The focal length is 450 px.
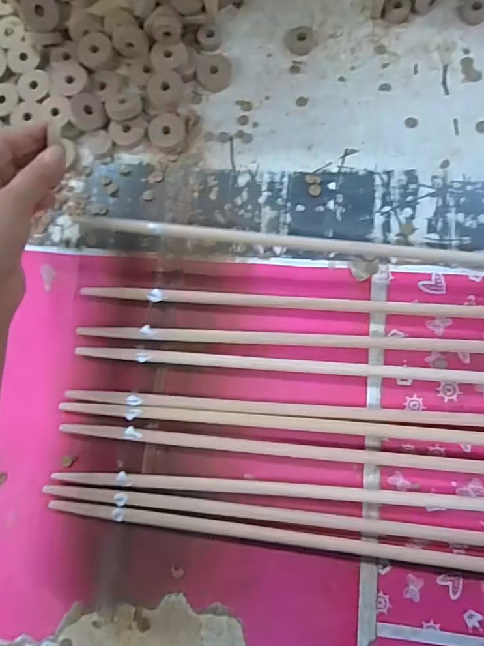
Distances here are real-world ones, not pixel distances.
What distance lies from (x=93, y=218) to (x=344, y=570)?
15.11 inches

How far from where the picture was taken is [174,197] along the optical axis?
432mm

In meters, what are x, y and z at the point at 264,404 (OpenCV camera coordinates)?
(0.020, 0.073, 0.402)

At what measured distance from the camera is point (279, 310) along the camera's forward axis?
1.352ft

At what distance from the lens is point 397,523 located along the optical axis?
0.369m

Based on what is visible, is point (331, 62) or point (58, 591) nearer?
point (58, 591)

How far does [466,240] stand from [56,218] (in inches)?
15.12

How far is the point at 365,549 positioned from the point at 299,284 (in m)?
0.229

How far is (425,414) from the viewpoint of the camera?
1.248ft

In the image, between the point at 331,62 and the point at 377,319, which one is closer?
the point at 377,319

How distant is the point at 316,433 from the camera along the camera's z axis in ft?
1.274

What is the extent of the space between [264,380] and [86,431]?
0.538 ft

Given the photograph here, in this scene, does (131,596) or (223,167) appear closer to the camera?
(131,596)

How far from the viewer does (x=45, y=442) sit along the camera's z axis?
1.308ft

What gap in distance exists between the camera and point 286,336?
40.7 cm

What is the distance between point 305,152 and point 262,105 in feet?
0.215

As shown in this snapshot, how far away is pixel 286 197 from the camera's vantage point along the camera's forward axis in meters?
0.423

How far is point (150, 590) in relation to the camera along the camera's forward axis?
1.231 feet

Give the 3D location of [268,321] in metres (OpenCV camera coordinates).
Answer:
(0.024, -0.001, 0.411)

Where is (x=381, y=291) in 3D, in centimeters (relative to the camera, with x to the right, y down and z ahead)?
(12.4, -2.8, 40.1)

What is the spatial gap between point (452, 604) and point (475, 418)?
0.480 ft
